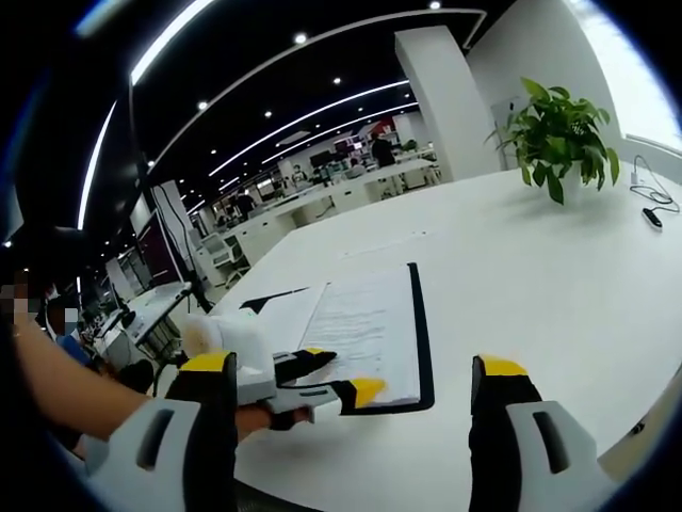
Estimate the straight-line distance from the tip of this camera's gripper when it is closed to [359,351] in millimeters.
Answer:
175

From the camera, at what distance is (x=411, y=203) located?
0.907 meters

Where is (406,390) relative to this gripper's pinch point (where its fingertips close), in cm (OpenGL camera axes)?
(5.7, -7.6, -8.2)

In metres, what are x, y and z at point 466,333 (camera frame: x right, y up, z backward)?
(0.153, -0.093, -0.257)

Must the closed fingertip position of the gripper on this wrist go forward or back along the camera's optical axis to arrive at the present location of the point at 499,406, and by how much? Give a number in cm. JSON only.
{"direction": "back", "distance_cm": 6.9}

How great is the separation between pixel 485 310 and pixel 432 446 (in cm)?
19.9

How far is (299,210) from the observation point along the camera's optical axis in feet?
11.087

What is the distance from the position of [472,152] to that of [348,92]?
11.070 ft

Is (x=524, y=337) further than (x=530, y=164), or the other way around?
(x=530, y=164)

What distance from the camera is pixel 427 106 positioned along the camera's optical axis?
215.5 centimetres

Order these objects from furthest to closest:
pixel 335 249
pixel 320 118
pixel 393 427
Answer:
1. pixel 320 118
2. pixel 335 249
3. pixel 393 427

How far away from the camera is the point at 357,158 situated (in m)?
4.844

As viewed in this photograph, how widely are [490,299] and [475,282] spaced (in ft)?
0.174

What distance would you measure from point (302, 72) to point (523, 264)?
4213 millimetres

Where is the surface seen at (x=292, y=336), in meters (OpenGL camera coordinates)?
(-0.102, -0.133, -0.378)

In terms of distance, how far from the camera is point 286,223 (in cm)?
289.0

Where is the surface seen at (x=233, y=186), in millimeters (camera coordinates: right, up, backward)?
(-3142, 2058, -5309)

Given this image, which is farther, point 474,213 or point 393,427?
point 474,213

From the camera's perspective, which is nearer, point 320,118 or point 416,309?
point 416,309

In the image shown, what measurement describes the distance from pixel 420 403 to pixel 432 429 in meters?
0.035

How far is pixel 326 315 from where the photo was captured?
1.309 feet

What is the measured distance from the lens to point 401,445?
162 mm

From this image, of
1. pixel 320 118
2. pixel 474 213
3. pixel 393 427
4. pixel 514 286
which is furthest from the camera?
pixel 320 118

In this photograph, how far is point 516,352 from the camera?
194mm

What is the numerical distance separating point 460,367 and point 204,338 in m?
0.256

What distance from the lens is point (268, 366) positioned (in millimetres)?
154

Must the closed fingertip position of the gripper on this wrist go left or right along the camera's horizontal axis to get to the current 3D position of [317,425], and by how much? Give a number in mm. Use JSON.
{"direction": "left", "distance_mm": 42}
